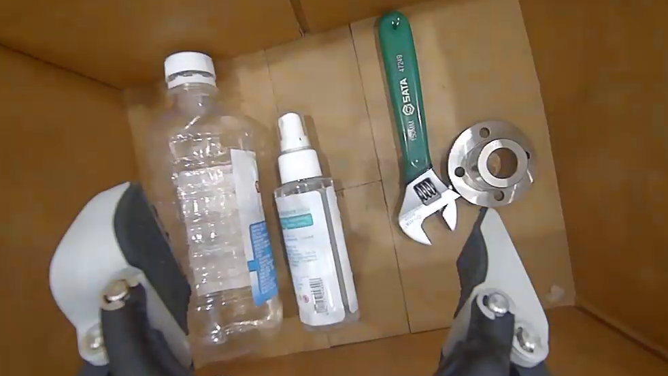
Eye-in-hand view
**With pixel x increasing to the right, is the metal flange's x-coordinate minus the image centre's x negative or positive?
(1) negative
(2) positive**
2

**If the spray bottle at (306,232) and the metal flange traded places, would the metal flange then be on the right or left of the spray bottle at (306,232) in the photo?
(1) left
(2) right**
1

